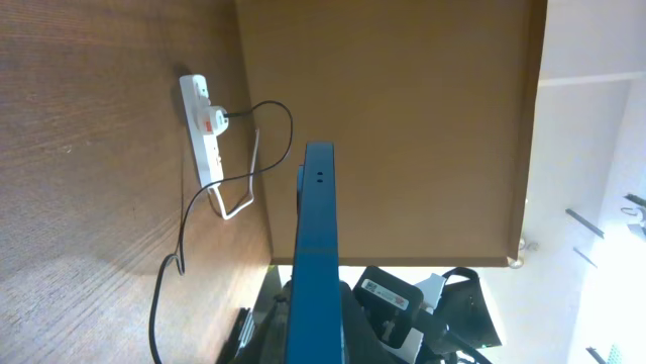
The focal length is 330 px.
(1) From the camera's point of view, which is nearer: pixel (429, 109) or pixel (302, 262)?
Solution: pixel (302, 262)
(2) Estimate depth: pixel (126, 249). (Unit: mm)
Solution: 404 millimetres
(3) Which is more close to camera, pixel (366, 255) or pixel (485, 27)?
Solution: pixel (485, 27)
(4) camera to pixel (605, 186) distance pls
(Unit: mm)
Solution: 2353 millimetres
